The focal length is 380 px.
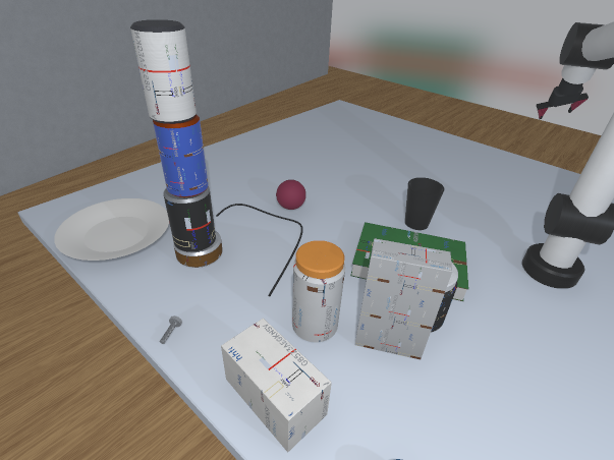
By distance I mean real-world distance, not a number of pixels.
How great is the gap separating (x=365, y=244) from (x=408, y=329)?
0.225 meters

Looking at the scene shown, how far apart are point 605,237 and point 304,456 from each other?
1.883 feet

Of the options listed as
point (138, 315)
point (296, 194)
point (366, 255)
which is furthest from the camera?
point (296, 194)

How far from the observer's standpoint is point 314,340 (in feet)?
1.843

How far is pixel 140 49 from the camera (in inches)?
18.97

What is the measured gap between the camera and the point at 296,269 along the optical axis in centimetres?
51.0

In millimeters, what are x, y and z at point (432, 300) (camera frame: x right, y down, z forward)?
(159, 90, 482)

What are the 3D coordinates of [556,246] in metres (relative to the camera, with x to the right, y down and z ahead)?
(0.439, 0.030, 0.665)

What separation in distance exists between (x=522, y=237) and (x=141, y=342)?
0.759 m

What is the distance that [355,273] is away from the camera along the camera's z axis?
0.685 meters

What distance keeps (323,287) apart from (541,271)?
44.1 cm

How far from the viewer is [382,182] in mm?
974

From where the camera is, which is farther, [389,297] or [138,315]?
[138,315]

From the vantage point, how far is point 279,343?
47.8cm

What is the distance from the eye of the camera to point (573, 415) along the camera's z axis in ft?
1.620

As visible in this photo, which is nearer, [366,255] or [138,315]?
[138,315]

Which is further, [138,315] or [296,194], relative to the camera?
[296,194]

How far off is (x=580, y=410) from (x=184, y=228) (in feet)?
2.064

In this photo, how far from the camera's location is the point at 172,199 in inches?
23.94

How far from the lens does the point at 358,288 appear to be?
666mm

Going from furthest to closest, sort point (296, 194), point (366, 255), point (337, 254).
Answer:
point (296, 194), point (366, 255), point (337, 254)

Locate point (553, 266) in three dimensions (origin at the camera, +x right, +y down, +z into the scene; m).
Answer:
(0.443, 0.065, 0.680)

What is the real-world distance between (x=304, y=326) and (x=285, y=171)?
0.542m
